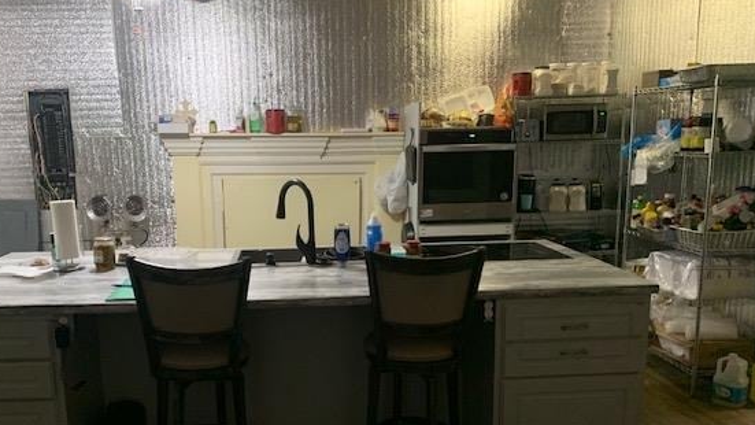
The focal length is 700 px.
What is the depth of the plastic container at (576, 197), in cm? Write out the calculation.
Opposite edges: (577, 179), (577, 212)
Physical size ≈ 21.9 cm
Size in the image = 212 − 179 = 33 px
Distance = focal length × physical size ÷ size in the image = 700 × 21.9 ÷ 33 = 464.5 cm
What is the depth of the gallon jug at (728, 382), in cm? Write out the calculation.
Opposite edges: (732, 353), (732, 405)
Physical size ≈ 26.1 cm
Size in the image = 405 − 353 = 52 px
Distance = focal length × physical size ÷ size in the image = 700 × 26.1 ÷ 52 = 351.3 cm
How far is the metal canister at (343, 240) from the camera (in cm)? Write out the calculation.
Opposite edges: (342, 223), (342, 261)
Physical size ≈ 16.0 cm
Size in the image = 261 − 223 = 38 px
Distance = focal length × physical size ÷ size in the image = 700 × 16.0 ÷ 38 = 294.7 cm
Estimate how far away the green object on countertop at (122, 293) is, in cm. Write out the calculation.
Opposite edges: (106, 298), (134, 297)
Physical size ≈ 10.2 cm
Size in the image = √((134 − 106)² + (298 − 297)²) = 28 px
Distance = focal length × physical size ÷ size in the image = 700 × 10.2 ÷ 28 = 255.0 cm
